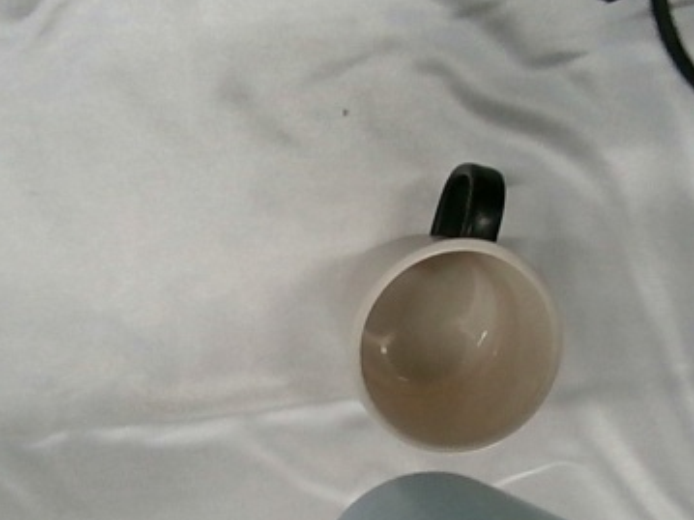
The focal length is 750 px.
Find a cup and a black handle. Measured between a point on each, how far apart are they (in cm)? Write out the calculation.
Cup: pixel (455, 323), depth ≈ 41.1 cm
Black handle: pixel (472, 200), depth ≈ 33.3 cm
Gap in the image plane ≈ 5.0 cm
Depth gap = 41.1 − 33.3 = 7.8 cm
Distance = √(gap in the image plane² + depth gap²) = √(5.0² + 7.8²) = 9.3 cm
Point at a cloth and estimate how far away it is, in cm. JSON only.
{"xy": [72, 159], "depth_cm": 36.6}
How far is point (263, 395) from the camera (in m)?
0.41
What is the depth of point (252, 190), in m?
0.38
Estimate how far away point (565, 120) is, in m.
0.39
